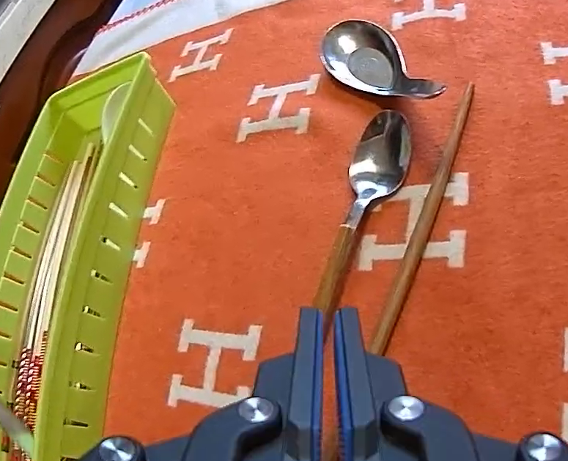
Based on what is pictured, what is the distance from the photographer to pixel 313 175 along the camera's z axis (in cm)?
22.3

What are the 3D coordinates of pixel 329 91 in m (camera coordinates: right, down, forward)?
(0.025, -0.078, 0.243)

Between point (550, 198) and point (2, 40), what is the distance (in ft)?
1.696

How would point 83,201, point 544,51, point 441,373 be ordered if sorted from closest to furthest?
point 441,373 < point 544,51 < point 83,201

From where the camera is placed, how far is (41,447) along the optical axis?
17.3 cm

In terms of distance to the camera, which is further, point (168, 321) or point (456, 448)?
point (168, 321)

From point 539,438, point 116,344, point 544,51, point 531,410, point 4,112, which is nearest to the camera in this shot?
point 539,438

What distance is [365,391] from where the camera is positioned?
87 mm

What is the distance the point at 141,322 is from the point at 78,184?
0.441 feet

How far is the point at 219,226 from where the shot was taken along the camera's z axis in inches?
9.34

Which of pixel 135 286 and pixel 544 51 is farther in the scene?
pixel 135 286

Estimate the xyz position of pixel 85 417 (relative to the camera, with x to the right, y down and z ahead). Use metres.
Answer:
(-0.106, 0.099, 0.206)

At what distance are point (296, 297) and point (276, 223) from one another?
0.135ft

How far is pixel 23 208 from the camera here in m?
0.294

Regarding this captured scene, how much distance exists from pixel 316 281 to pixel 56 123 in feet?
0.859

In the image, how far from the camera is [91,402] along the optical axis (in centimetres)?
21.3

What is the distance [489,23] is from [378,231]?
0.455 feet

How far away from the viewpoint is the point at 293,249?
0.688ft

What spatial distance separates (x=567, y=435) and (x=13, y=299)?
0.331 meters

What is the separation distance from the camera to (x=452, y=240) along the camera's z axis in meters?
0.176

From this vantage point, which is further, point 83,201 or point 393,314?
point 83,201

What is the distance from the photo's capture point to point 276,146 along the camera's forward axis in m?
0.243

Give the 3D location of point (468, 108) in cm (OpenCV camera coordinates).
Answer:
(8.8, -5.8, 19.7)
